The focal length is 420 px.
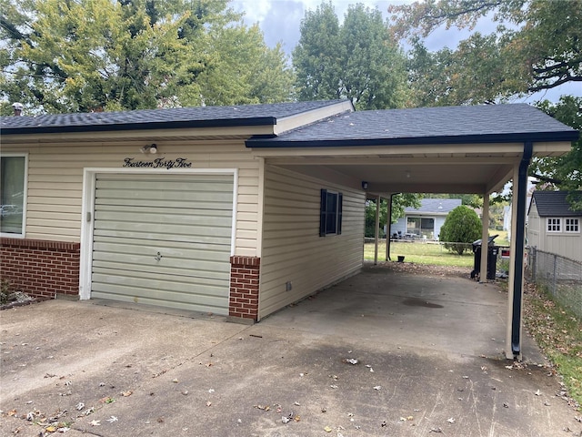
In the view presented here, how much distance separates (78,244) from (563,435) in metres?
6.93

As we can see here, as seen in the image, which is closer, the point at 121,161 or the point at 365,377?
the point at 365,377

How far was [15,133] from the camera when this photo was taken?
22.6 ft

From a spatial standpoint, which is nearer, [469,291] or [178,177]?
[178,177]

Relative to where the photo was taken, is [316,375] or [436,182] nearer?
[316,375]

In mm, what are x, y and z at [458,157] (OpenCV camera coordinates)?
(2017, -738, 4992)

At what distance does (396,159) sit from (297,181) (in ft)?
7.87

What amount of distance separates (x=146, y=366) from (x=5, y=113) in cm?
2184

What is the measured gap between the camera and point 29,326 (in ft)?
18.0

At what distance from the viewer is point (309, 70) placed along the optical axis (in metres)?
29.4

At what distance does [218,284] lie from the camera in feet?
21.1

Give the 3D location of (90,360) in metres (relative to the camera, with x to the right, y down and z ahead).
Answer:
(-2.11, 1.49, 4.38)

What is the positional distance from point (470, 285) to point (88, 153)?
913 cm

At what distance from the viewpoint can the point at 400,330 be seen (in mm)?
5973

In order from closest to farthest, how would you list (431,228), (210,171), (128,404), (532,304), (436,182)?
(128,404)
(210,171)
(532,304)
(436,182)
(431,228)

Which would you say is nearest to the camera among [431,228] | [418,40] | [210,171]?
[210,171]

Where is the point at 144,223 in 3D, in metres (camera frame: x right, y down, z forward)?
(-2.44, 0.08, 6.91)

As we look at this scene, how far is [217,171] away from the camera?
6262mm

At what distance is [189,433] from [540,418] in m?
2.78

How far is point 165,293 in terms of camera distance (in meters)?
6.78

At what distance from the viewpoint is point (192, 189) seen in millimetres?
6578

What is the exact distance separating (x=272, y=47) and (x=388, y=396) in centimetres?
2920

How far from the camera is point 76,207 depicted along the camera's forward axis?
279 inches
